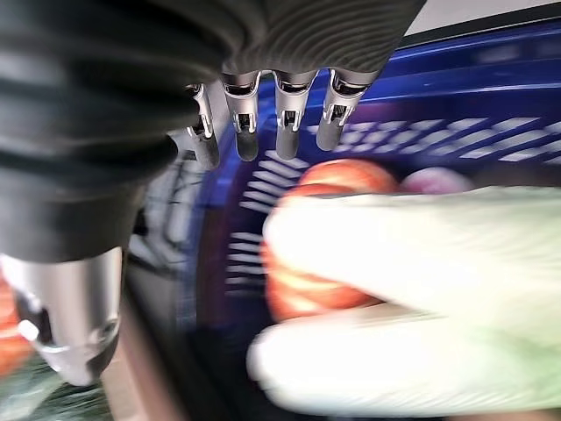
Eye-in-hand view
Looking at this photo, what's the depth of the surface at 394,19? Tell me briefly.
Roughly 6.6 cm from the viewpoint.
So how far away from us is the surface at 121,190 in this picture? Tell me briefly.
Around 5.5 cm.
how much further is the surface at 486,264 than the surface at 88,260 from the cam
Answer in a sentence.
The surface at 486,264 is farther by 11.0 cm.
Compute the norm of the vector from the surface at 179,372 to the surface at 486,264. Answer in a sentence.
That's roughly 25.2 cm.
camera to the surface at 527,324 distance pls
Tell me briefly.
Maybe 16.6 cm.
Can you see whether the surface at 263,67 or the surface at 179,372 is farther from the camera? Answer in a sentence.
I'd go with the surface at 179,372.
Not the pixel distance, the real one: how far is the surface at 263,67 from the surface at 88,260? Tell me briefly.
Roughly 6.5 cm in a straight line.
